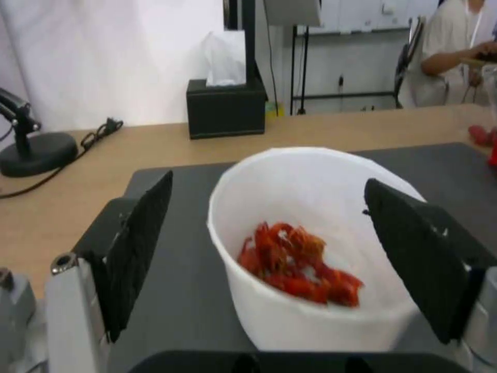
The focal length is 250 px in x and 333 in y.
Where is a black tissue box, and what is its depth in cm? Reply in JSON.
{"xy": [232, 110], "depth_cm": 64.0}
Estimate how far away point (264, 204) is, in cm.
34.5
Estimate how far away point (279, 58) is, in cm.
284.1
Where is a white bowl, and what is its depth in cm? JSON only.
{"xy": [309, 188], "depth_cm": 35.2}
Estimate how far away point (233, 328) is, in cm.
27.3
